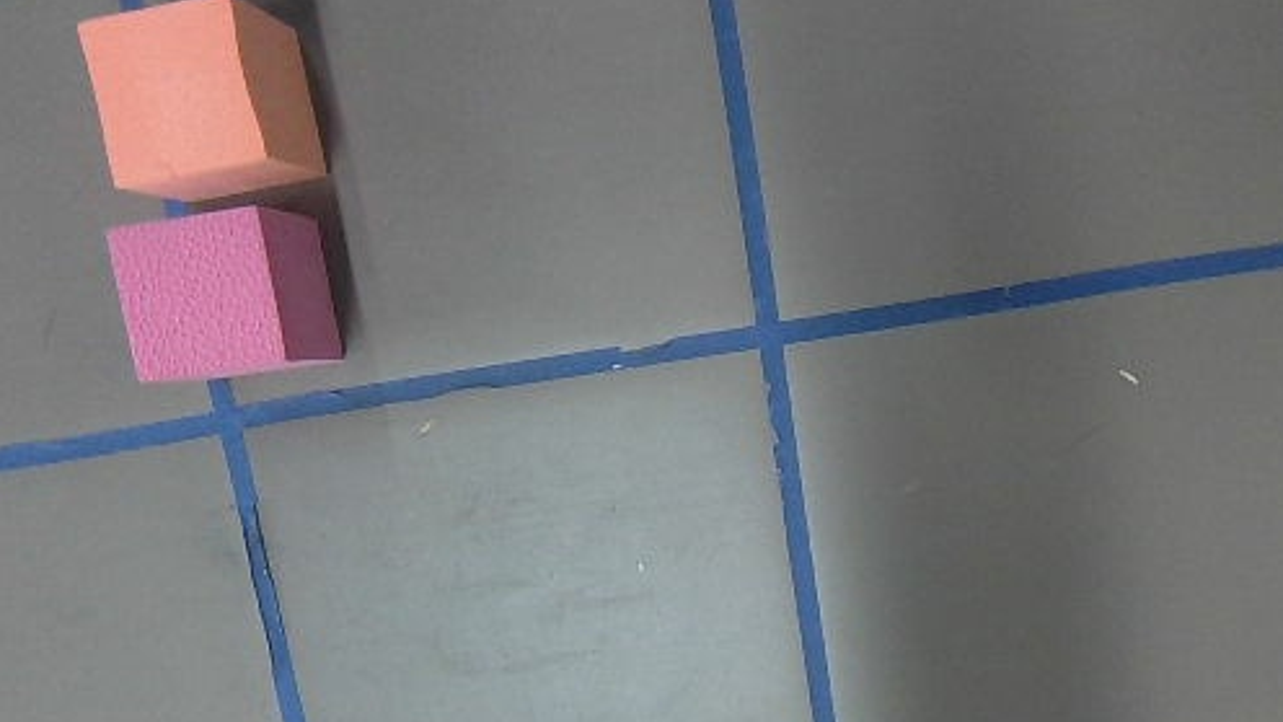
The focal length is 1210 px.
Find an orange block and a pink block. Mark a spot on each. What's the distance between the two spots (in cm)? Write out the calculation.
Orange block: pixel (200, 97), depth ≈ 45.1 cm
Pink block: pixel (223, 293), depth ≈ 46.0 cm
Difference in the image plane ≈ 7.2 cm
Depth difference = 46.0 - 45.1 = 0.9 cm
Distance = sqrt(difference in the image plane^2 + depth difference^2) = sqrt(7.2^2 + 0.9^2) = 7.3 cm
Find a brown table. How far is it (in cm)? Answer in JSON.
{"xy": [1077, 573], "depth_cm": 52.8}
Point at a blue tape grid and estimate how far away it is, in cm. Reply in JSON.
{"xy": [790, 441], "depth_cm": 52.1}
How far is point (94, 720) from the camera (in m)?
0.56
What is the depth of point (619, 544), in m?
0.53
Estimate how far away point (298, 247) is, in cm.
48.7
